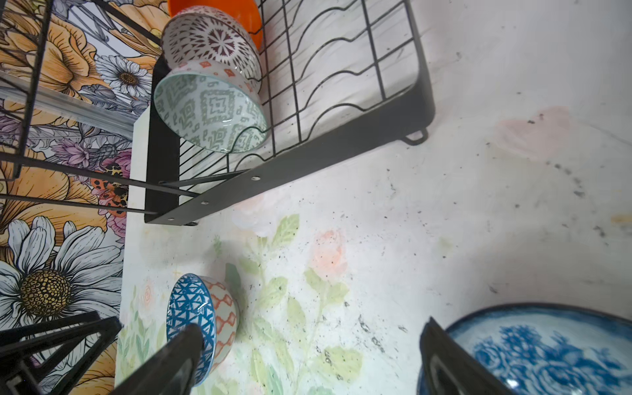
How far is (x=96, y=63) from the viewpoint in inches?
20.05

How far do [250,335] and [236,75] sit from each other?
0.928 feet

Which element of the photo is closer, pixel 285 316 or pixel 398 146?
pixel 398 146

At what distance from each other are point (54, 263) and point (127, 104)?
429 millimetres

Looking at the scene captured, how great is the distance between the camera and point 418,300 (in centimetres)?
17.4

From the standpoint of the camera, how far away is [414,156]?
18.7 cm

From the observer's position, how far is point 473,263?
156mm

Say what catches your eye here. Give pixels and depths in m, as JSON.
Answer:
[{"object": "blue floral bowl", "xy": [547, 349], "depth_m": 0.123}]

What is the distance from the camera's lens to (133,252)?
55.7 cm

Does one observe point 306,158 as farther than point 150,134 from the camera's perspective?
No

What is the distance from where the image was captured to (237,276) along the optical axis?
308mm

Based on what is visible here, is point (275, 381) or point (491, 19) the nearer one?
point (491, 19)

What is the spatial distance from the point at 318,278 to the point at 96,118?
2.666ft

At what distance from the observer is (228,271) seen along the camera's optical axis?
0.321m

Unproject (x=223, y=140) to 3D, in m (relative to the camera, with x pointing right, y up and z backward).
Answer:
(-0.120, 0.090, -0.306)

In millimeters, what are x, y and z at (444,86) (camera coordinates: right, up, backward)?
(109, 93, -179)

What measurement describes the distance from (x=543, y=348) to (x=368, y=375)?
0.399 feet

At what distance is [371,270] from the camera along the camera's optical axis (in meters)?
0.198
